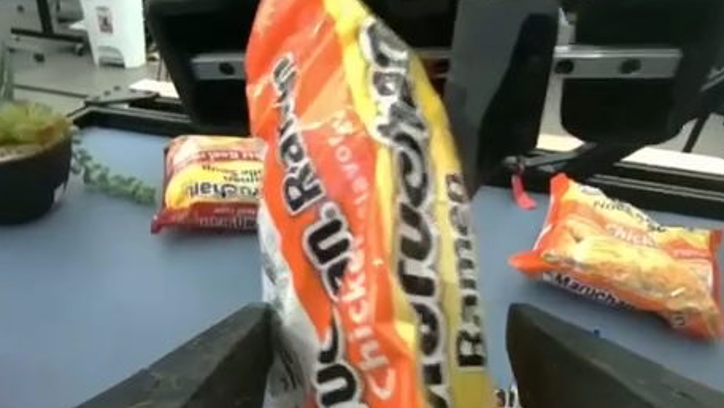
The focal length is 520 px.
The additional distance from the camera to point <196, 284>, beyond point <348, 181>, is 249 millimeters.
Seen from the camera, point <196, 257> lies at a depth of 364 millimeters.
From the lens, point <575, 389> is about 80 millimeters away.
